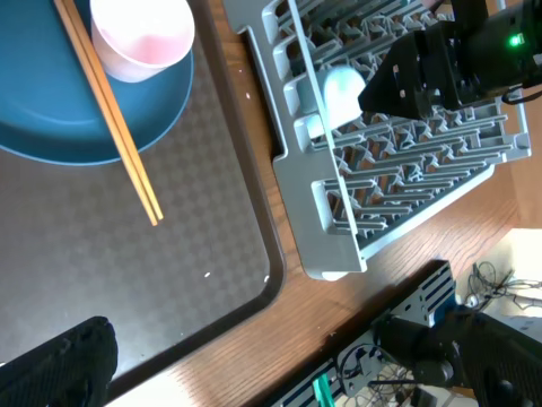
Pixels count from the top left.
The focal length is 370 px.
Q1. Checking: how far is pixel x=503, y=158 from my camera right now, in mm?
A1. 663 millimetres

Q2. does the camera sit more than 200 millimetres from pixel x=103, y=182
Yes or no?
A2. yes

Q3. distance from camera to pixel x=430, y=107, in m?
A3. 0.293 metres

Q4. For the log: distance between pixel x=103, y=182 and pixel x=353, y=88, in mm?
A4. 267 millimetres

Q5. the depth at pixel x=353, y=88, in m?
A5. 0.385 metres

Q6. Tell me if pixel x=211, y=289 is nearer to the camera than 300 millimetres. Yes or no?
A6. no

